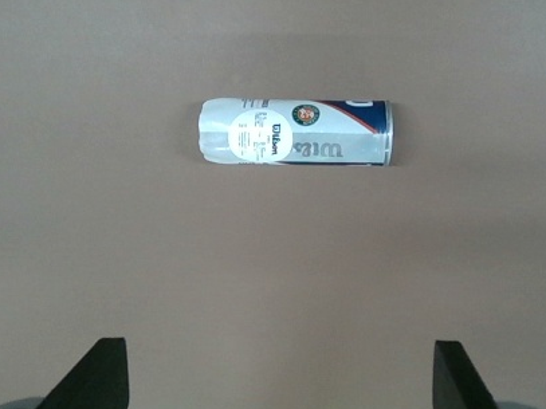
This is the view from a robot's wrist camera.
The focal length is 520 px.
| the can seen at (242, 132) sideways distance from gripper (cm; count right as positive) | -6.7 |
| gripper advance to level with the can seen at (242, 132) (cm) | 41.0 |
| Wrist image vertical direction from the tool axis for the can seen at (242, 132) | up |
